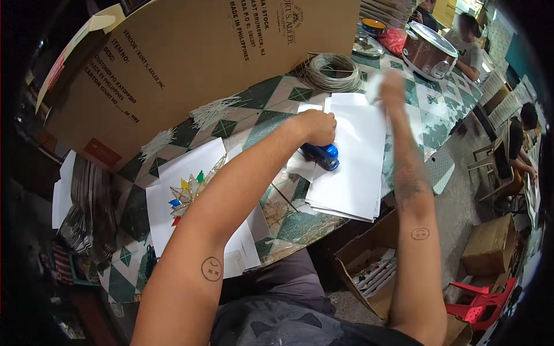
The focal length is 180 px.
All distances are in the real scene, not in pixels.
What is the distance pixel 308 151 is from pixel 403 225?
283mm

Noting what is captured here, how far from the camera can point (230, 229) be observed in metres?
0.232

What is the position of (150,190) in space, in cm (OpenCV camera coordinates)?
(-39.1, 6.3, 42.0)

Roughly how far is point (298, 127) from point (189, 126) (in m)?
0.386

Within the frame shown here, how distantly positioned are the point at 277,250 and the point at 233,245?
103mm

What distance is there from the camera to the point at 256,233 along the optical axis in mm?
376

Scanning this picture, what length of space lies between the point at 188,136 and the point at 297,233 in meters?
0.426

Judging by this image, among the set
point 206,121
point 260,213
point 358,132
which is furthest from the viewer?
point 206,121

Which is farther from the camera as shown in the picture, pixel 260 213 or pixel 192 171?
pixel 192 171

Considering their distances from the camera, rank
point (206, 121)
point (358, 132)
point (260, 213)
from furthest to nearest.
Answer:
point (206, 121)
point (358, 132)
point (260, 213)

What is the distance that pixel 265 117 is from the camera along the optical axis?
498 mm

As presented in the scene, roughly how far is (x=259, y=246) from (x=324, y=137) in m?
0.270

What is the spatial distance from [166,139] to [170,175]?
0.465 ft

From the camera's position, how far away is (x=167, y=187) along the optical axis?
0.427 m

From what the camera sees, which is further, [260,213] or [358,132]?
[358,132]

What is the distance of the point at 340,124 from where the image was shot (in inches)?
18.00

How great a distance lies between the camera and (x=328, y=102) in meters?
0.490

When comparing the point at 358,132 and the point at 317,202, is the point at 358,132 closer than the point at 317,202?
No

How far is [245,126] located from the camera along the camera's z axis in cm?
49.2

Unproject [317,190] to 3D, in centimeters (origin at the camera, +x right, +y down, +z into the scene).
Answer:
(8.1, 4.9, 39.8)

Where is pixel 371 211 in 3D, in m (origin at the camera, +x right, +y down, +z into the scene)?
(0.206, 0.097, 0.363)

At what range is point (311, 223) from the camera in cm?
37.8

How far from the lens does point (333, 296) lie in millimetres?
874
